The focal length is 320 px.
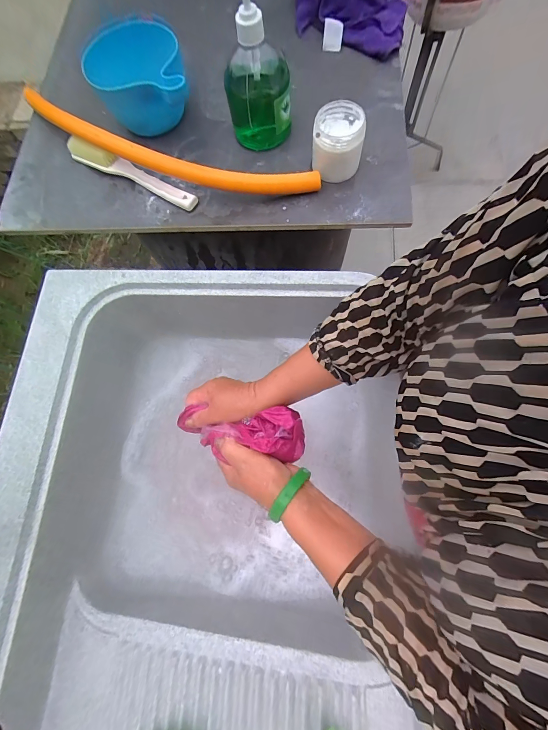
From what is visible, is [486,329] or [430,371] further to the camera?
[430,371]

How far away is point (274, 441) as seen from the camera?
13.31 inches

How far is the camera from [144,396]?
59.8 centimetres

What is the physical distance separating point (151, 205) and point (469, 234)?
1.372 ft

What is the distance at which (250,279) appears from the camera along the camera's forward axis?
46.0cm

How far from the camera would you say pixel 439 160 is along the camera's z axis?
1.781 m

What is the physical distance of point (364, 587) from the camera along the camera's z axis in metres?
0.268

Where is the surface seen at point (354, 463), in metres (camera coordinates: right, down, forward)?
(0.135, 0.166, 0.534)

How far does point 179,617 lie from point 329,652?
0.199m

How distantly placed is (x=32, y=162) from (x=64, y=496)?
539mm

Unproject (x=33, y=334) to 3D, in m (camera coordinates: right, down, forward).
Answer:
(-0.346, -0.044, 0.457)

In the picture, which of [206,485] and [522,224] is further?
[206,485]

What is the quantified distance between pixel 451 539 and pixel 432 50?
1.634m

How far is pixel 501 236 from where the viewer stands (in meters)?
0.189

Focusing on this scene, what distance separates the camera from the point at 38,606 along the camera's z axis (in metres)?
0.389

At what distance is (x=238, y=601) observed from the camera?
466mm

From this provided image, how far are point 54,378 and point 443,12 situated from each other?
1511mm

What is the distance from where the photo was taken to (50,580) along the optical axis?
41.0cm

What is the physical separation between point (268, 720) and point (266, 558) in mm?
173

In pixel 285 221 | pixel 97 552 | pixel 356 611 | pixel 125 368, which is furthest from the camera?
pixel 125 368

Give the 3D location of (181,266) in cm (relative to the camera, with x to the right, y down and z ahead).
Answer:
(-18.7, -19.8, 63.9)

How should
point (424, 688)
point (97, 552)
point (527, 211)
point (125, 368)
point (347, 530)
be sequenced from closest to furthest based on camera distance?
point (527, 211) → point (424, 688) → point (347, 530) → point (97, 552) → point (125, 368)

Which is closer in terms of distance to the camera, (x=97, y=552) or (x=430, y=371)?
(x=430, y=371)
